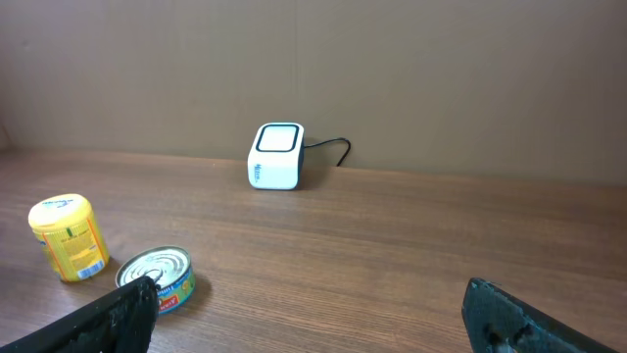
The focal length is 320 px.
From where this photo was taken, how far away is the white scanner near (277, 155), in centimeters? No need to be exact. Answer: 55
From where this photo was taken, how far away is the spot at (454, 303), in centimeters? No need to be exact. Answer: 32
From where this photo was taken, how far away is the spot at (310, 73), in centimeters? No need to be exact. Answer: 60
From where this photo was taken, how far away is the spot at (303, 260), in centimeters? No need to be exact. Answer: 39
